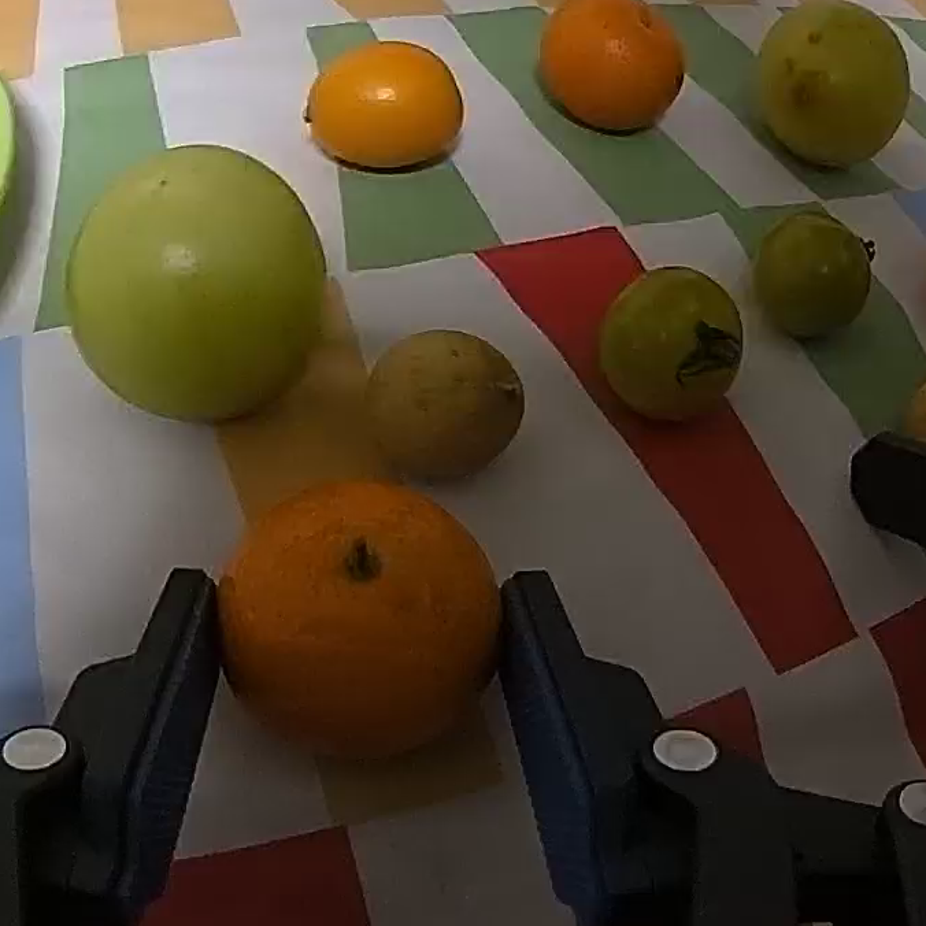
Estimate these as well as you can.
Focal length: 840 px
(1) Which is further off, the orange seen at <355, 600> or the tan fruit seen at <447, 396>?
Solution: the tan fruit
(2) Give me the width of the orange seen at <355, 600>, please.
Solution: 0.037 m
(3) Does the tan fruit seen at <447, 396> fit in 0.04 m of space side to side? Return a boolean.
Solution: true
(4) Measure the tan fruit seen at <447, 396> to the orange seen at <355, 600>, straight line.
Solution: 0.046 m
